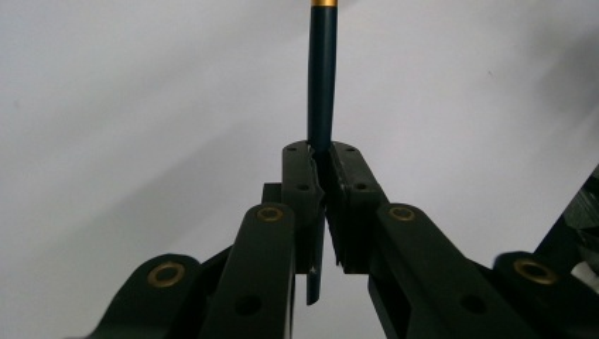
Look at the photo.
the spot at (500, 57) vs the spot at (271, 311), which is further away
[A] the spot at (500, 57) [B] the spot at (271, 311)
[A]
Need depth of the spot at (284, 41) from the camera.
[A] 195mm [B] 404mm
[A]
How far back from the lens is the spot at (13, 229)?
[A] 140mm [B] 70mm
[A]
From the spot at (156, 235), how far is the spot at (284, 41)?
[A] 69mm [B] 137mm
[B]
